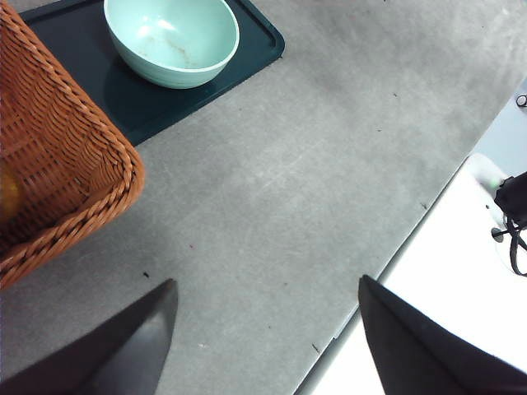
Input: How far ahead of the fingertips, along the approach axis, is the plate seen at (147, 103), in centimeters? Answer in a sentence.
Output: Measured along the approach axis, the fingertips are short of the plate seen at (147, 103) by 26.4 cm.
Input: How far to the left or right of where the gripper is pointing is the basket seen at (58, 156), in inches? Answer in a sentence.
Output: Measured left/right from the fingertips, the basket seen at (58, 156) sits 6.8 in to the left.
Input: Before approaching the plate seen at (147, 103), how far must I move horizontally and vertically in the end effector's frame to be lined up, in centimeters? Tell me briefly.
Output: Move 11.8 cm to the left and 3.0 cm up.
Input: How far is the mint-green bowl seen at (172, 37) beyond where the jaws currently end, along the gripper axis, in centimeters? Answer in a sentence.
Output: The approach depth from the fingertips to the mint-green bowl seen at (172, 37) is about 33.0 cm.
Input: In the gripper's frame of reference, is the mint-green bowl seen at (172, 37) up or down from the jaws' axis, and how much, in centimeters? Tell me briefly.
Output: It's 9.1 cm up.
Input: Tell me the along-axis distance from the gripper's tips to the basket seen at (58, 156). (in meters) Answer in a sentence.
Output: The along-axis distance from the fingertips to the basket seen at (58, 156) works out to 0.191 m.
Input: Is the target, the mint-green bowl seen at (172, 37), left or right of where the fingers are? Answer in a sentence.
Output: To bring the tool in line with the mint-green bowl seen at (172, 37), nudge it left.
